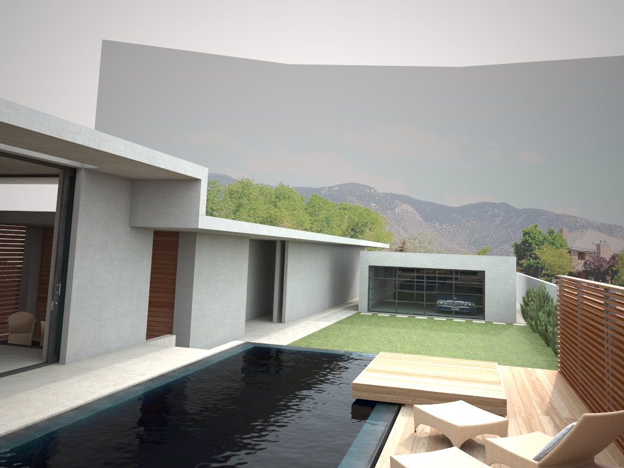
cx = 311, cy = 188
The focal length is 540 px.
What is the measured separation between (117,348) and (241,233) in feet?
11.8

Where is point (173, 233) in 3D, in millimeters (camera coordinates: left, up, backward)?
(3467, -1112, -13527)

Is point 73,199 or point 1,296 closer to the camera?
point 73,199

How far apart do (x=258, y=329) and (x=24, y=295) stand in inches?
276

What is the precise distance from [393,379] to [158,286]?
767 cm

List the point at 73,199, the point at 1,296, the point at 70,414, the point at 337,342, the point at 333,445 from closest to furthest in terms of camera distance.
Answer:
the point at 333,445 < the point at 70,414 < the point at 73,199 < the point at 1,296 < the point at 337,342

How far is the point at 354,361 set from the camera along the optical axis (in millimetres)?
10092

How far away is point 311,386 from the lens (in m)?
8.10

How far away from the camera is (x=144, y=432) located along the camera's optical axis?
5.84 metres

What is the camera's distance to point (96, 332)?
9.57 meters

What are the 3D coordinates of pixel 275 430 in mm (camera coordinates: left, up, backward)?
(414, -2717, -6053)

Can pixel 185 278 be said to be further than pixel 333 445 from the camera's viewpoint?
Yes

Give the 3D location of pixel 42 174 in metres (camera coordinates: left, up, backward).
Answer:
(5.19, 0.27, -10.36)

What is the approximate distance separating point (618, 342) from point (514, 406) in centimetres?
199

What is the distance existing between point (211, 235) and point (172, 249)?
102 cm

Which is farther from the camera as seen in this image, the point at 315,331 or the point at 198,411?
the point at 315,331

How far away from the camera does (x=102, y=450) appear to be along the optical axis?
17.4 feet

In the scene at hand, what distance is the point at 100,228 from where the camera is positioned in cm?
965

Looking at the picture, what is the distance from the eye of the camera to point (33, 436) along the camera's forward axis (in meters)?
5.60

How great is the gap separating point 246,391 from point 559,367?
5777mm

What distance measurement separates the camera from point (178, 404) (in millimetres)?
6883

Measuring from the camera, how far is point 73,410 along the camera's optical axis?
21.3ft

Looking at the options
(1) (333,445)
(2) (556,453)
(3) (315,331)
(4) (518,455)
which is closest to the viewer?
(2) (556,453)
